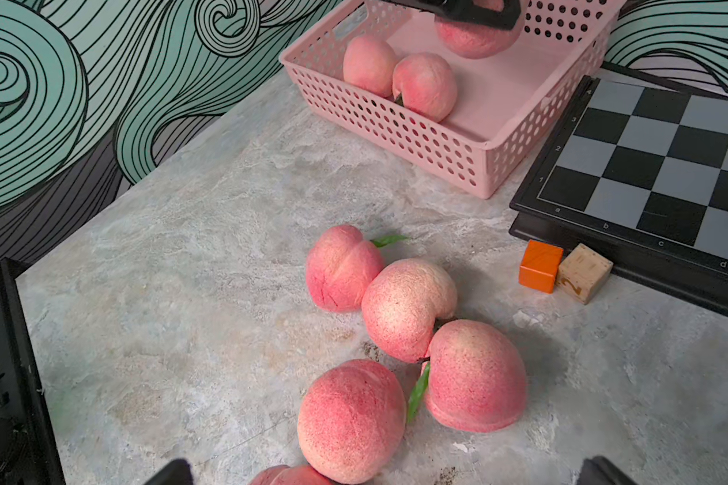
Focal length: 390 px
For the slowest grab of the pale wooden cube at (585,269), should the gripper parked at the left or right edge of the picture be used?
Left.
Quick one, camera's view: which side of the small orange cube at (539,267) is farther from the gripper, right or left?
Right.
Suppose another picture is butted against this photo's left edge. Is the pale wooden cube at (585,269) nearer that shared border than the opposite edge?
No.
